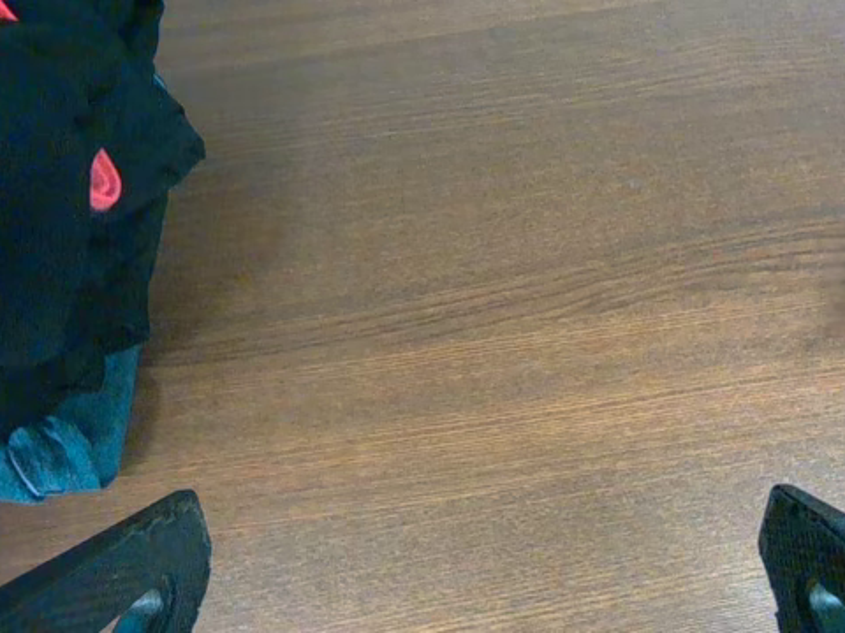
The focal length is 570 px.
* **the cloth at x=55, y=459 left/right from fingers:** left 23 cm
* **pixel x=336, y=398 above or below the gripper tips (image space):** above
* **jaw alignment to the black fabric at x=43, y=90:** left 22 cm; up 5 cm
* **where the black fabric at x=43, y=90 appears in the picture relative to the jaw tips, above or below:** above
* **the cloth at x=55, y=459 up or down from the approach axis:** down
